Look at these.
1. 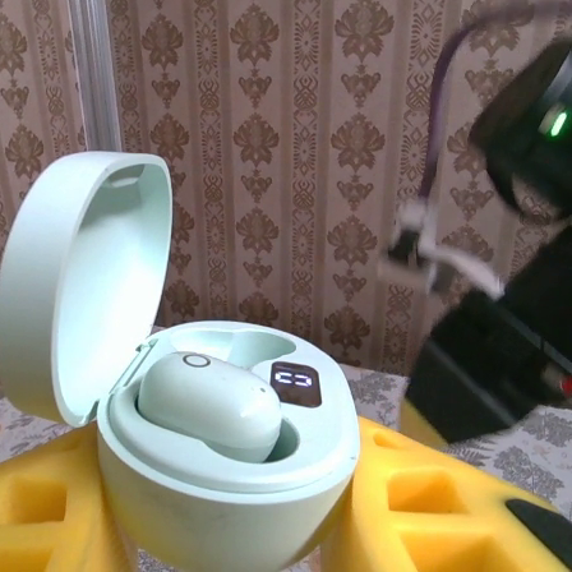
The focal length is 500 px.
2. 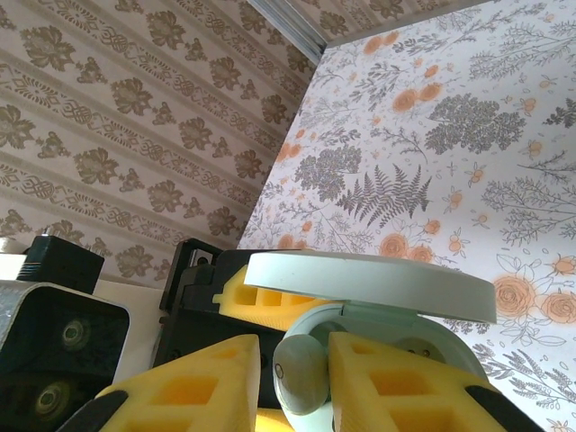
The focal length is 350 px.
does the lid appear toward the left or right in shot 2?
right
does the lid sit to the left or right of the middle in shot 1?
left
